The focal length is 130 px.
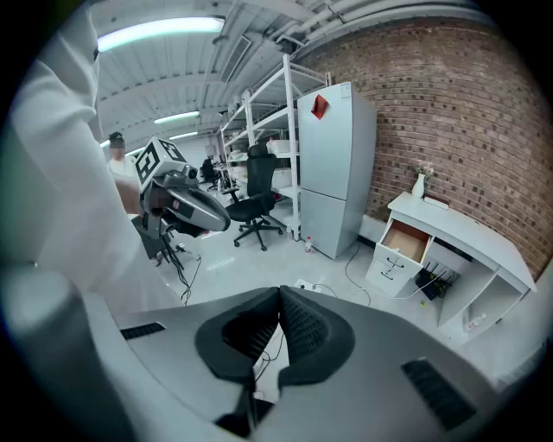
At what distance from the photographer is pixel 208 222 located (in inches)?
7.79

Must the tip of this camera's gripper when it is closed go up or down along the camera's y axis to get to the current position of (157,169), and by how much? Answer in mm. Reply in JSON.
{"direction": "up", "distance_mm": 133}

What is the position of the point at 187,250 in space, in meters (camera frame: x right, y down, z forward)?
(-1.436, 0.516, 1.896)

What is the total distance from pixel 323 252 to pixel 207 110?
5.543m

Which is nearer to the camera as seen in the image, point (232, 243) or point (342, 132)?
point (342, 132)

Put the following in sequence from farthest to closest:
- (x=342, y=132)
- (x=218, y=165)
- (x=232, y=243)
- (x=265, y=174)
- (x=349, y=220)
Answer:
(x=218, y=165) > (x=232, y=243) > (x=265, y=174) > (x=349, y=220) > (x=342, y=132)

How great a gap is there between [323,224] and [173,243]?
2593mm

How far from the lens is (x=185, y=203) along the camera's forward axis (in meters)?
0.190

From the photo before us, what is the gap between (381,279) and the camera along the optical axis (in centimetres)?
96.9

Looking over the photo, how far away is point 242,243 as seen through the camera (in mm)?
1944

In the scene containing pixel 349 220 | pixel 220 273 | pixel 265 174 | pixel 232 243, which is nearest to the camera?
pixel 349 220

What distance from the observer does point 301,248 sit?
1699mm

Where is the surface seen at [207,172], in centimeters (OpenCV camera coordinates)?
(-281.9, -196.8, 495.9)

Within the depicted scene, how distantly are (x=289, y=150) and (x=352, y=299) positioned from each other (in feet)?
5.960

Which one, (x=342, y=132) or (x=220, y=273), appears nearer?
(x=342, y=132)

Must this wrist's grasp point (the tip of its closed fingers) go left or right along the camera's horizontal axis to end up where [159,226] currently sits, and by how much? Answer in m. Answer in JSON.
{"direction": "left", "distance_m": 0.217}

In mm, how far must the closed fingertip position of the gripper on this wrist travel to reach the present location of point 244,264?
1583

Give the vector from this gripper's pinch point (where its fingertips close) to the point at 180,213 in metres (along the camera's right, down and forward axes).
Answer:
(-0.155, -0.063, 0.089)

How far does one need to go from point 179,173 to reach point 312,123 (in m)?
1.237

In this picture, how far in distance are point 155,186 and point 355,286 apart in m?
1.528

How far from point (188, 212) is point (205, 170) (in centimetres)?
583.8

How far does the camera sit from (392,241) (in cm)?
80.7

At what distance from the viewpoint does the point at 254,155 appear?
1752 mm

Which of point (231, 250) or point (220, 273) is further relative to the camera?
point (231, 250)

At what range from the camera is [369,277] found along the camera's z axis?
1.090m

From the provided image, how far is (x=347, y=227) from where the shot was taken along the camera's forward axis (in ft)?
4.222

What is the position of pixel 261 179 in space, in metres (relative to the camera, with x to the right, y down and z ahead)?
(-0.194, -0.552, 1.751)
